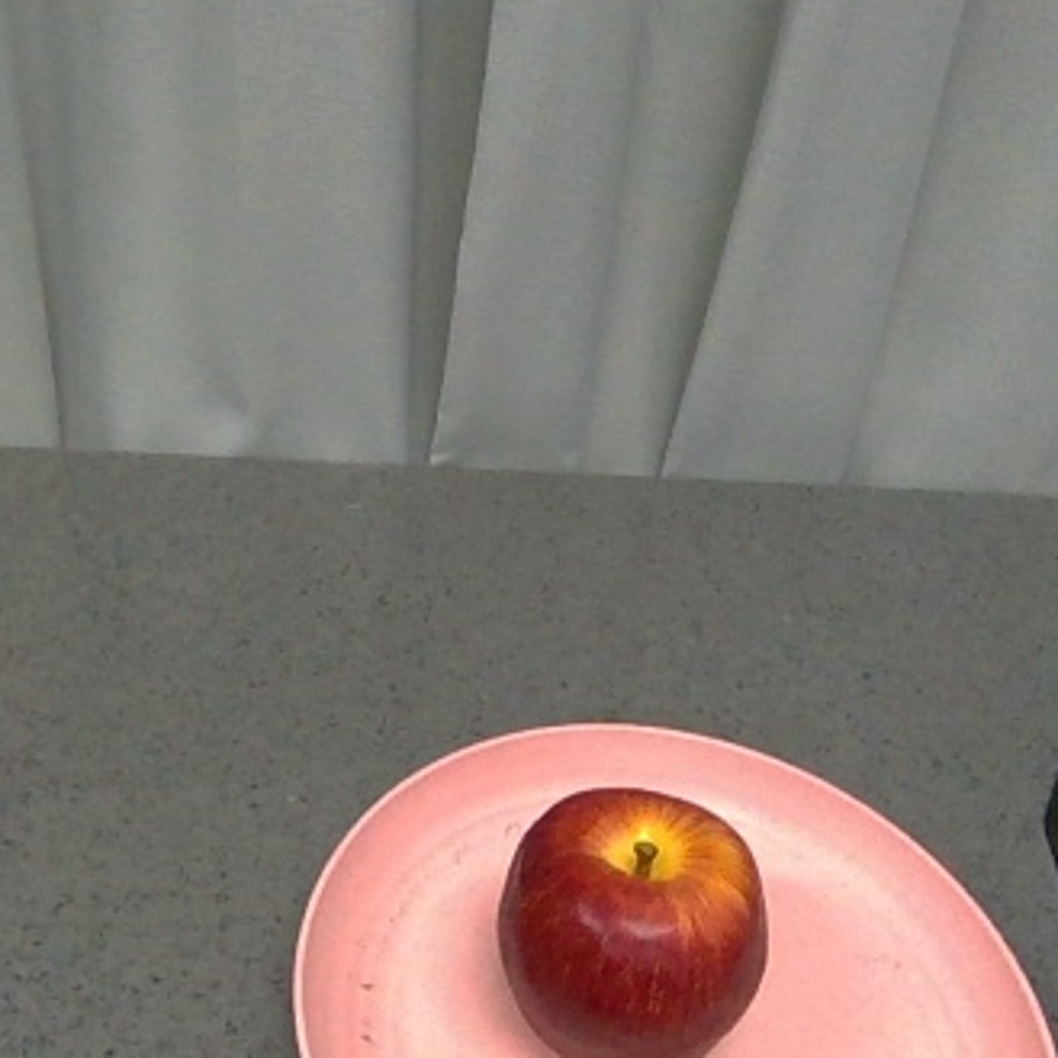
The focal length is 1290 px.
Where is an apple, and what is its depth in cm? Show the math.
Position in the image: (631, 898)
Endpoints: (502, 890), (762, 977)
Size in pixels = √((762 - 502)² + (977 - 890)²) = 274 px
True size ≈ 7.6 cm
Depth = focal length × true size / size in pixels = 1290 × 7.6 / 274 = 35.8 cm
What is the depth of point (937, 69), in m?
0.584
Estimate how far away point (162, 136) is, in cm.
61.5
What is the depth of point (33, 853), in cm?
45.8
